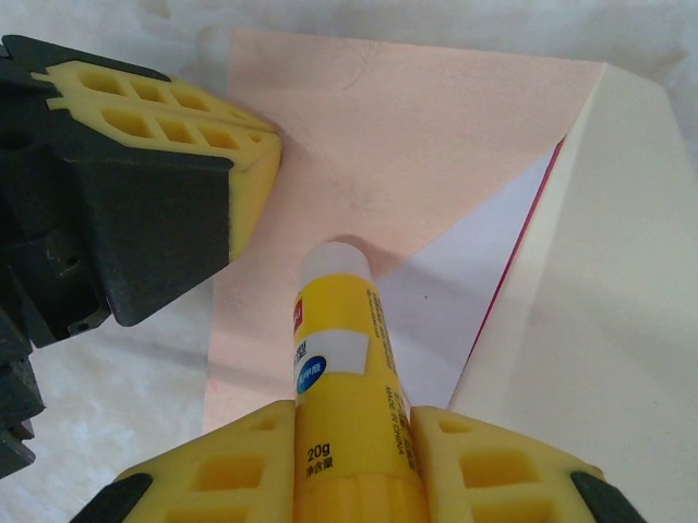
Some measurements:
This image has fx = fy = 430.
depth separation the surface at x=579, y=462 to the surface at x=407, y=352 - 8 cm
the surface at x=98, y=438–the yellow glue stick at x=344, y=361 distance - 19 cm
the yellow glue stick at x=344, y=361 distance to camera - 9 cm
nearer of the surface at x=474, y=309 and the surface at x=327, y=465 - The surface at x=327, y=465
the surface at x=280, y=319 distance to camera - 16 cm
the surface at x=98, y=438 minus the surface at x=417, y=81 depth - 9 cm
